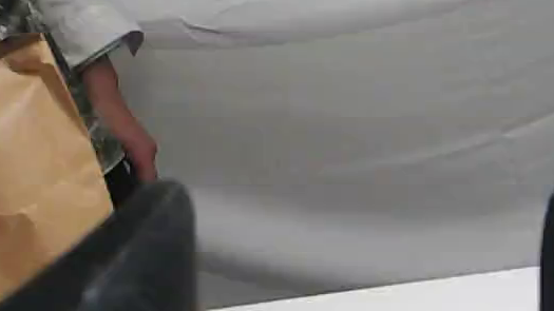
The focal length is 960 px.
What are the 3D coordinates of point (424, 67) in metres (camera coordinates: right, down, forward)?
(0.175, -0.102, 1.129)

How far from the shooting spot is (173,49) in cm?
113.7

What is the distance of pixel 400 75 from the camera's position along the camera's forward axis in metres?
1.135

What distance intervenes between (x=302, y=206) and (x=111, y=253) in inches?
43.86

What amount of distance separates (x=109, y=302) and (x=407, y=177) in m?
1.112

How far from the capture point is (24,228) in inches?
16.58

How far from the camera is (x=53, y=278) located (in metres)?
0.095

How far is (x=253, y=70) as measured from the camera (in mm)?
1142

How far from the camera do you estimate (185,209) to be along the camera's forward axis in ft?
0.380

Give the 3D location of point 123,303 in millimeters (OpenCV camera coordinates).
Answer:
(-14, 14, 95)

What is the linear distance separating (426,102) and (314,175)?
165 mm

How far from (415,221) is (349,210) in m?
0.083

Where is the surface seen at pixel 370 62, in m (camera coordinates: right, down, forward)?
(0.110, -0.109, 1.130)

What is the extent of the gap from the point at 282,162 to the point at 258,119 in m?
0.064

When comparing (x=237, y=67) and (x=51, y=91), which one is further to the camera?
(x=237, y=67)

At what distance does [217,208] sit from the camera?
121.7cm

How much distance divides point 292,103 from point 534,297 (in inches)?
21.93

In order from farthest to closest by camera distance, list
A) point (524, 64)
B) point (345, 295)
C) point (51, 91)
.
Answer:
1. point (524, 64)
2. point (345, 295)
3. point (51, 91)

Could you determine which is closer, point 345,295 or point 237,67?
point 345,295

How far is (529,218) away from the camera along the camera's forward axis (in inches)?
47.37

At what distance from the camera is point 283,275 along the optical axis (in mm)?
1233

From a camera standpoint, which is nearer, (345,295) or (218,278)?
(345,295)

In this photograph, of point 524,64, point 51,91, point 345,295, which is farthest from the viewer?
point 524,64
